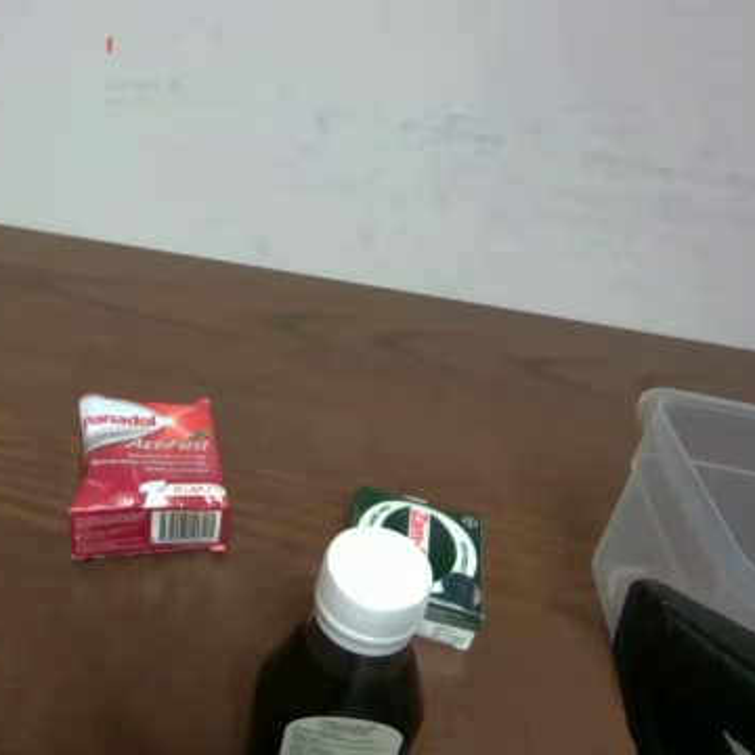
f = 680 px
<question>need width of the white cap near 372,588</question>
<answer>2.8 cm</answer>
